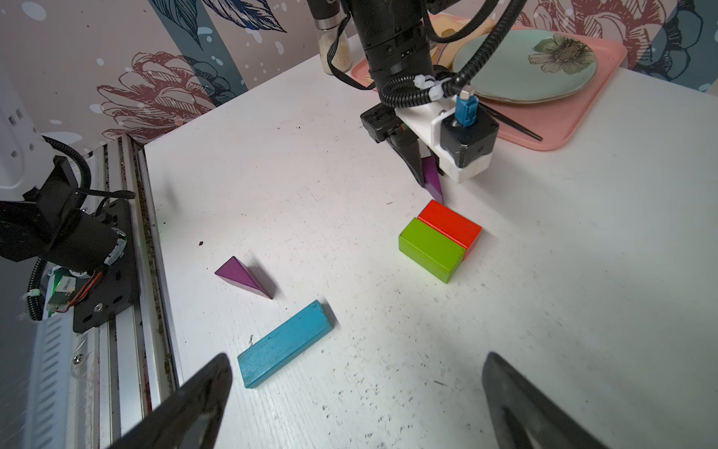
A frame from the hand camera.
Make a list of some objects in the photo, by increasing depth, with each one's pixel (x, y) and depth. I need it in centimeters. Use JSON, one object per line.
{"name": "blue rectangular block", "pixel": [262, 359], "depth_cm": 23.7}
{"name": "green block", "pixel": [433, 251], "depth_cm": 24.8}
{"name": "red block", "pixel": [465, 232], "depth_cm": 25.3}
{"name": "pink tray", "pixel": [557, 121], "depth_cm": 34.3}
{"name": "green floral plate", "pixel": [530, 66], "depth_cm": 40.6}

